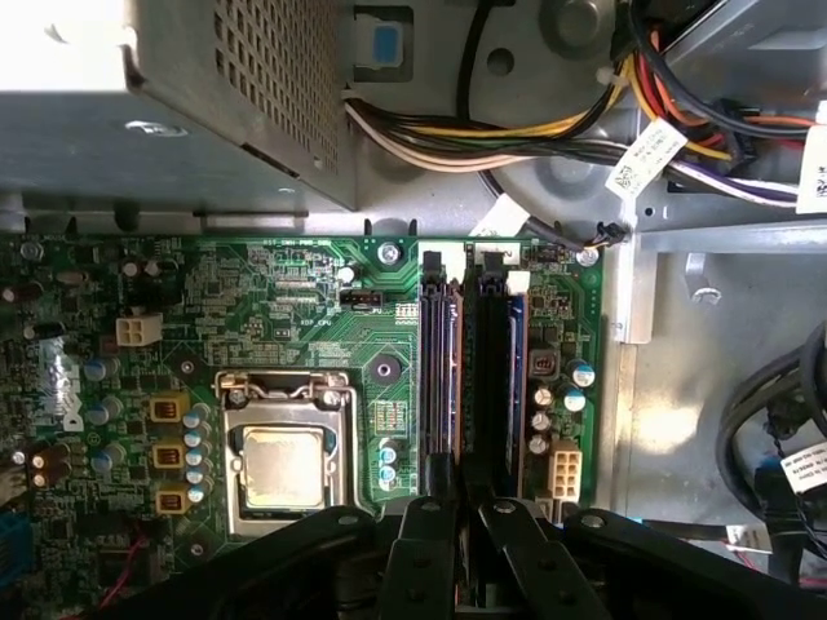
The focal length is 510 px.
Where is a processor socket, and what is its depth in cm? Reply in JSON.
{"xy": [288, 420], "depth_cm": 19.0}
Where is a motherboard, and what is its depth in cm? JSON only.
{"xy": [204, 390], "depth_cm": 19.4}
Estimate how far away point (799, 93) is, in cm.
16.4
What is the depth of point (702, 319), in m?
0.205
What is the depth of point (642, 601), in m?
0.093
